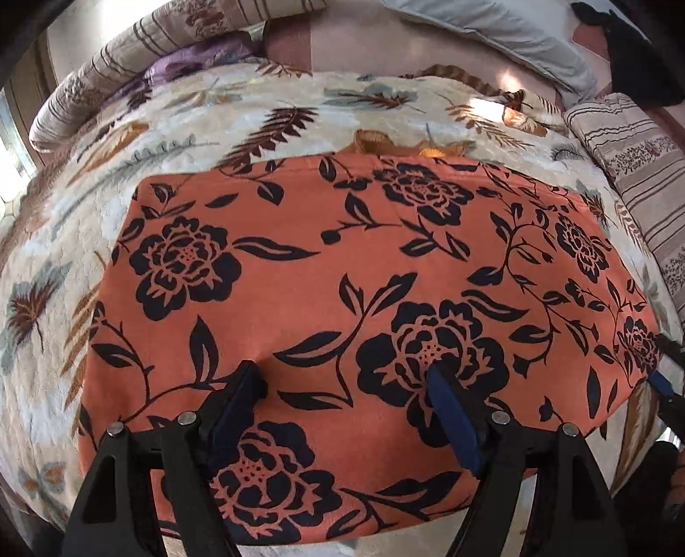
<question>what is distance of the spot at pixel (228, 423) to the camera
(in cm) Reply in plain English.</question>
<answer>The distance between the lens and the spot at pixel (228, 423) is 7.2 centimetres.</answer>
<question>what is distance of the spot at pixel (276, 467) to the camera
(in cm) Reply in plain English.</question>
<answer>The distance between the lens and the spot at pixel (276, 467) is 8.4 centimetres.</answer>
<question>what is distance of the spot at pixel (284, 491) to the camera
(in cm) Reply in plain English.</question>
<answer>The distance between the lens and the spot at pixel (284, 491) is 7.8 centimetres.</answer>
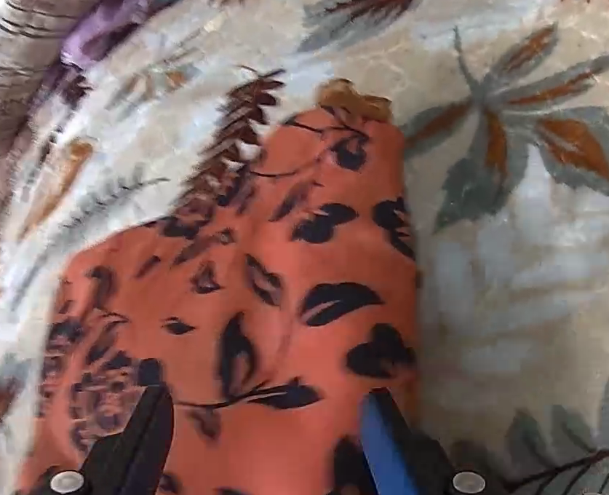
<question>what is distance of the spot at pixel (12, 329) to the camera
(in cm) Reply in plain English.</question>
<answer>The distance between the lens and the spot at pixel (12, 329) is 38.8 centimetres.</answer>
<question>what is distance of the spot at pixel (145, 256) to the camera
(in cm) Reply in plain English.</question>
<answer>The distance between the lens and the spot at pixel (145, 256) is 24.1 centimetres.</answer>
<question>what is distance of the spot at pixel (319, 103) to the camera
(in cm) Reply in plain English.</question>
<answer>The distance between the lens and the spot at pixel (319, 103) is 22.3 centimetres.</answer>
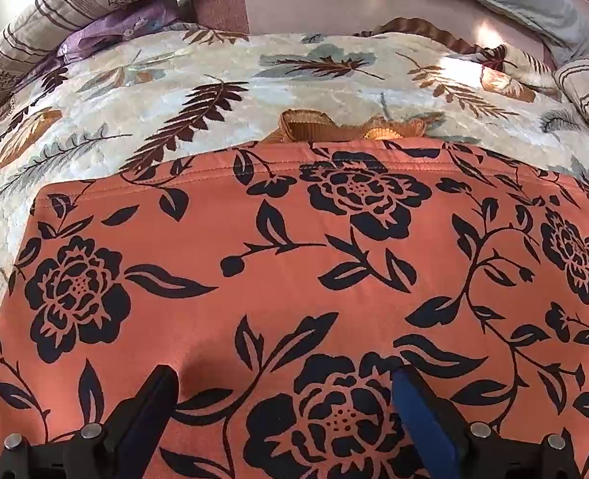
<question>what is distance of the spot at pixel (369, 147) to the camera
(in cm) Reply in plain English.</question>
<answer>The distance between the lens and the spot at pixel (369, 147) is 20.3 centimetres.</answer>
<question>what is distance of the spot at pixel (529, 247) to the camera
(in cm) Reply in plain English.</question>
<answer>The distance between the lens and the spot at pixel (529, 247) is 15.6 centimetres.</answer>
<question>what is distance of the spot at pixel (276, 218) to the camera
(in cm) Reply in plain English.</question>
<answer>The distance between the lens and the spot at pixel (276, 218) is 16.0 centimetres.</answer>
